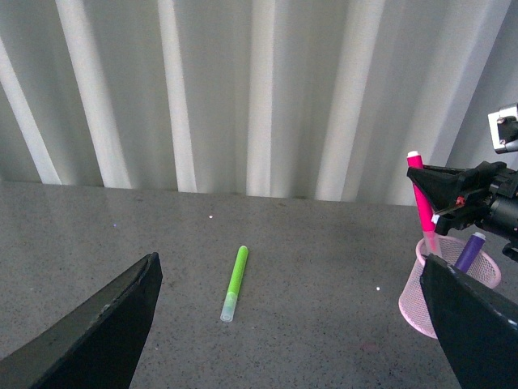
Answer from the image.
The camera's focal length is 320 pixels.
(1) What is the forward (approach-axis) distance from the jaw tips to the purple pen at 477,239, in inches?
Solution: 8.8 in more.
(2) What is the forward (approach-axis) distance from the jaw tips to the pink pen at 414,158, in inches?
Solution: 8.8 in more.
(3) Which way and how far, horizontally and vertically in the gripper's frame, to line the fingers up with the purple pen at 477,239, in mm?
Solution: You'd move 248 mm to the right and 159 mm down.
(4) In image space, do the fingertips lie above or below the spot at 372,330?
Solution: The fingertips appear above the spot at 372,330 in the 2D image.
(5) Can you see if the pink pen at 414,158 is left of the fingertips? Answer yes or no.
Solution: No
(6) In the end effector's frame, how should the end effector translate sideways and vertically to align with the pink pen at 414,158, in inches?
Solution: To line the gripper up with the pink pen at 414,158 in its own frame, it should move 5.8 in to the right and 2.2 in down.
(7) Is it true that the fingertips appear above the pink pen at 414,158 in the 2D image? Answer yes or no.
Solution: No.
